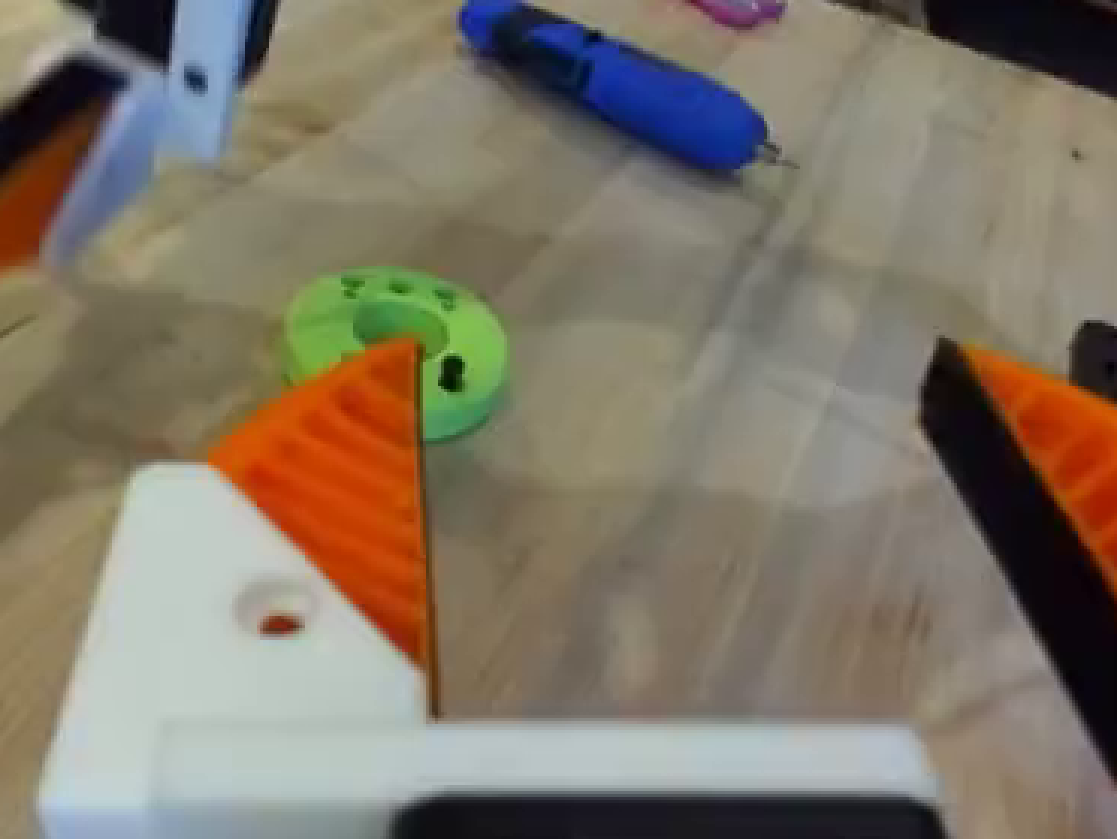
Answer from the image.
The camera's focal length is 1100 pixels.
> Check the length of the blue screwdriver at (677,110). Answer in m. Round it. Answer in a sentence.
It's about 0.22 m long.
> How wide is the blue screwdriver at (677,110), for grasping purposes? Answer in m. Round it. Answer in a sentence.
I'd put it at 0.04 m.
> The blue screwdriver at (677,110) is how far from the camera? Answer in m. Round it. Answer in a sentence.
The blue screwdriver at (677,110) sits about 0.61 m away.
